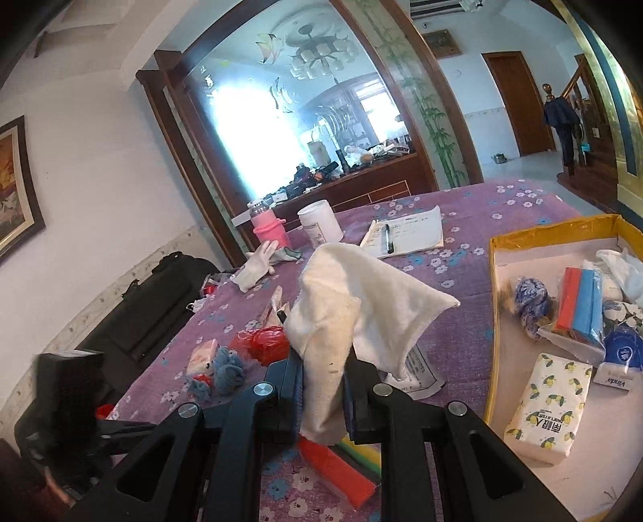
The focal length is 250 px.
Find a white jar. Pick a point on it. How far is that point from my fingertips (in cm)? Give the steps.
Where the fingertips would meet: pixel (319, 345), depth ~ 12.9 cm
White jar: pixel (321, 229), depth ~ 59.2 cm
Ahead = object depth - fingertip depth = 59.2 - 12.9 = 46.3 cm
Right of the fingertips ~ 1.0 cm
Down from the fingertips ~ -15.4 cm
Distance = sqrt(ahead**2 + right**2 + down**2) = sqrt(46.3**2 + 1.0**2 + (-15.4)**2) = 48.8 cm
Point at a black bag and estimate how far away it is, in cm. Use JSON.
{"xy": [153, 305], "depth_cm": 121.6}
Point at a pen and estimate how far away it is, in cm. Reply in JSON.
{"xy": [388, 239], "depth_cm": 48.5}
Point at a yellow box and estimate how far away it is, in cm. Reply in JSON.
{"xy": [521, 361], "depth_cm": 14.8}
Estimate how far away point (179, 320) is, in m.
1.293
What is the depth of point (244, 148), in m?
1.540
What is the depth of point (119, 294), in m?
1.192
